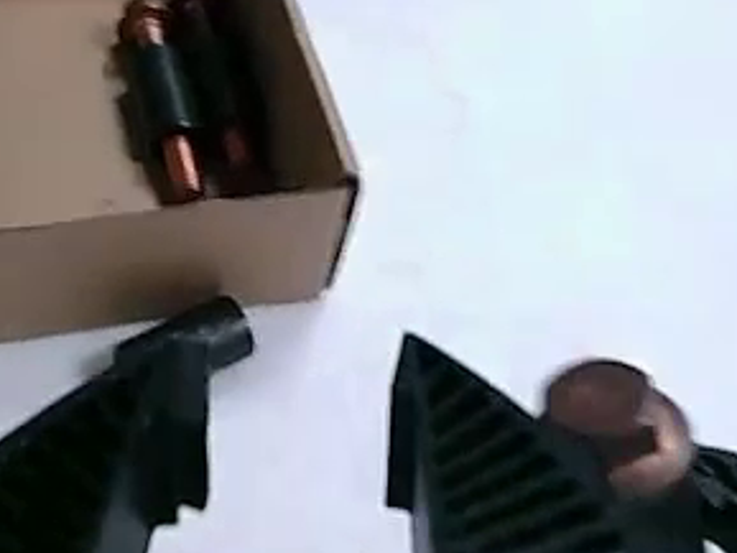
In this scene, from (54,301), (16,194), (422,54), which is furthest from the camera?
(422,54)

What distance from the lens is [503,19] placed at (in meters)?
0.416

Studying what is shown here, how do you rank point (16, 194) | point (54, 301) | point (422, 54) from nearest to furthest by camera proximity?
1. point (54, 301)
2. point (16, 194)
3. point (422, 54)

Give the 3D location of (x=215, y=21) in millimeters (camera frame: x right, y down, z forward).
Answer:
(-49, -83, 365)

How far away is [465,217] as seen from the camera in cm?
36.1

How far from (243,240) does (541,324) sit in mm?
97

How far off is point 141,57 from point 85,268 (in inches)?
3.65

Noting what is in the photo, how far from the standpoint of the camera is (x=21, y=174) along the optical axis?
336mm

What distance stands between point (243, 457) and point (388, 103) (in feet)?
0.453

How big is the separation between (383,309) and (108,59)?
124mm

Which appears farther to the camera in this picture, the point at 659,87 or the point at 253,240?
the point at 659,87

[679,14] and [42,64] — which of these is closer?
[42,64]

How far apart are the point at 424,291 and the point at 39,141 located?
0.126 metres

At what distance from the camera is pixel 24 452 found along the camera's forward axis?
0.109 meters

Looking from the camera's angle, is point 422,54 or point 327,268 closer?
point 327,268

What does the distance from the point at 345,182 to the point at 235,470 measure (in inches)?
3.14

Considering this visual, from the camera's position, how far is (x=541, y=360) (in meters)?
0.337

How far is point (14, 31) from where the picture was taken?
36.6 centimetres

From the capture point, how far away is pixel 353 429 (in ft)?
1.029

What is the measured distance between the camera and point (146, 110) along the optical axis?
0.346 metres

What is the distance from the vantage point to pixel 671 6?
1.429 ft

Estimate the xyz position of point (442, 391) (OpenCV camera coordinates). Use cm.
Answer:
(0.8, 1.2, 12.5)

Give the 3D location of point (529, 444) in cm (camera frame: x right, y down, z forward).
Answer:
(1.5, 1.6, 11.4)
